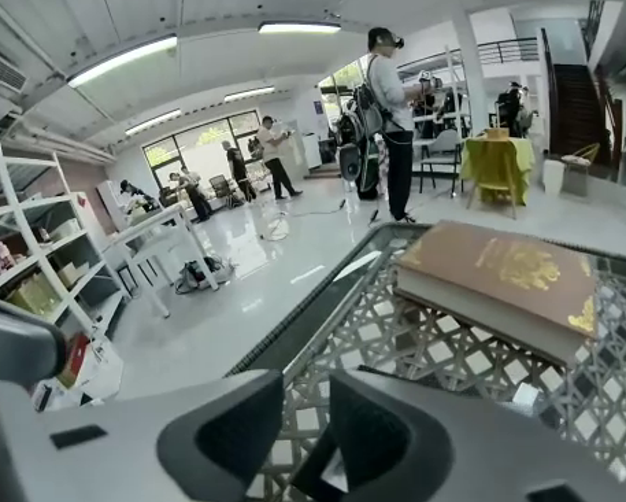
**Determine the distance from the black metal lattice table @ 462,364 to pixel 225,317. Measure in millimetres. Tell me briefly.**
approx 1451 millimetres

**What is the depth value of the black metal lattice table @ 462,364, in millimetres? Tell me briefly.**
About 158 millimetres.

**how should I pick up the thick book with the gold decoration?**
Grip it firmly across its thickness, covers and pages together, so it doesn't fall open.

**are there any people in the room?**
Yes, several.

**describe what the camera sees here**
A wide-angle view from a gripper over a lattice-patterned table, with several people, shelves and furniture in a bright white room behind it.

